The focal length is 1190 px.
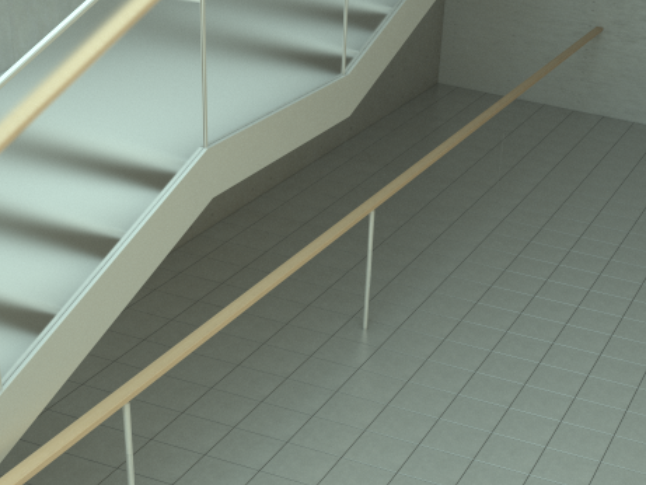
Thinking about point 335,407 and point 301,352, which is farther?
point 301,352

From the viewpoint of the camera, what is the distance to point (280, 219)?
9471 mm

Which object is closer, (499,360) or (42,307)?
(42,307)

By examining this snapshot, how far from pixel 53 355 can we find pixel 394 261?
4291 millimetres

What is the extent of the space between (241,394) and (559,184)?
467cm

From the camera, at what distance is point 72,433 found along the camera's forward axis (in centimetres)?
488

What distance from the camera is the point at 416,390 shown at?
708 cm

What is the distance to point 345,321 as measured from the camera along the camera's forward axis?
7.89 metres

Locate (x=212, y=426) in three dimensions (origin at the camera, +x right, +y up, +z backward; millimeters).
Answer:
(-612, -1010, -6602)

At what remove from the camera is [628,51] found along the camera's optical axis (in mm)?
12326

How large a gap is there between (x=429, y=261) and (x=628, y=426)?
2.49m

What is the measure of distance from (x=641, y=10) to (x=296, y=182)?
4.25 m

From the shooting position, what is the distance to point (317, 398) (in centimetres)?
694

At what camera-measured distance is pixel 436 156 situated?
8.36m

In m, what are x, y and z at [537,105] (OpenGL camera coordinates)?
(2.25, 1.40, -12.81)

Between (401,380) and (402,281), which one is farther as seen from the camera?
(402,281)

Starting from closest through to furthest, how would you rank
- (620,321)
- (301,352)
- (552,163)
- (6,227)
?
(6,227), (301,352), (620,321), (552,163)

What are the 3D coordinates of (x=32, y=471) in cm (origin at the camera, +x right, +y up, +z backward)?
(-111, -88, -463)

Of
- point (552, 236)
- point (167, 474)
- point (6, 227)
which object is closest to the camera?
point (6, 227)

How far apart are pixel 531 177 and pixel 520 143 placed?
3.05ft

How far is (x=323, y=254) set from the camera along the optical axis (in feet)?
29.2

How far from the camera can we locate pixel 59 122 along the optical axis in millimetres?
4711

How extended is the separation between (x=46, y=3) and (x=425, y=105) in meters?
5.98
